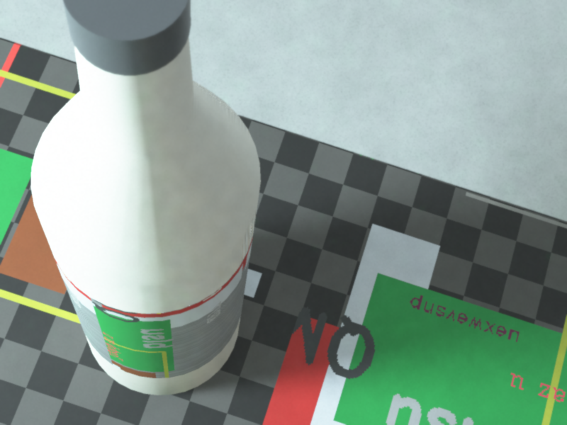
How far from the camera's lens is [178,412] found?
1.676ft

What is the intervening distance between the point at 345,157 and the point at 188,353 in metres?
0.17

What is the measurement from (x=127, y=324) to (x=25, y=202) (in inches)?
6.94

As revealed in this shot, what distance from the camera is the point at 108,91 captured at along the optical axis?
10.52 inches

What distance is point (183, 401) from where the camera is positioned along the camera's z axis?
513 mm

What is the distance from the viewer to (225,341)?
47.5 centimetres

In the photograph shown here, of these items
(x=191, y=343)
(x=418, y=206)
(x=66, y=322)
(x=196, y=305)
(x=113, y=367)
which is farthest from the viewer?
(x=418, y=206)

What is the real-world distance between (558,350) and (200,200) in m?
0.28

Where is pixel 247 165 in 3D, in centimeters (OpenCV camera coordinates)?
(-1.2, -1.5, 34.5)

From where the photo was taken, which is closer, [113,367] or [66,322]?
[113,367]

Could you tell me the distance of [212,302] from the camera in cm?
38.8

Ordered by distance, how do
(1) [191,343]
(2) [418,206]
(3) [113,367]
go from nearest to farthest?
(1) [191,343] < (3) [113,367] < (2) [418,206]

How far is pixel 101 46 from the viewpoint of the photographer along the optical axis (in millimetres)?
245

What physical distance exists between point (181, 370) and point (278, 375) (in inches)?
2.73

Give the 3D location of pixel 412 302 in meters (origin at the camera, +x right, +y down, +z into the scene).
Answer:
(0.066, 0.046, 0.540)

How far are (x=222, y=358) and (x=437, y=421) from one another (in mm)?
111

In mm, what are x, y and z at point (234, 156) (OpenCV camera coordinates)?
(-16, -18, 334)

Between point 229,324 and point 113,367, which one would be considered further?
point 113,367

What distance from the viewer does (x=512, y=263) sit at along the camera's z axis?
0.55 meters

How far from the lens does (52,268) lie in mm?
531

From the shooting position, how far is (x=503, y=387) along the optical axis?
0.53 m

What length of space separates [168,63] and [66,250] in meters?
0.10
